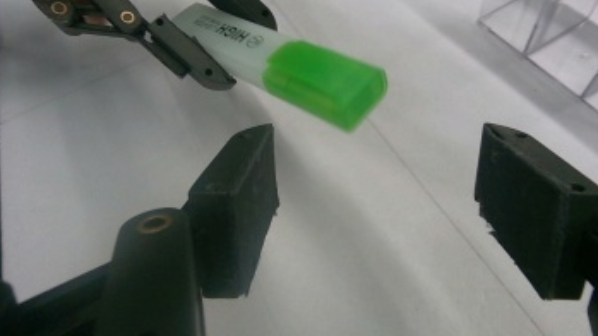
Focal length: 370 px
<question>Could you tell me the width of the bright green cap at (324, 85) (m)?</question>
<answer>0.023 metres</answer>
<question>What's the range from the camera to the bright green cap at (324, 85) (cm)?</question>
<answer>12.5 centimetres</answer>
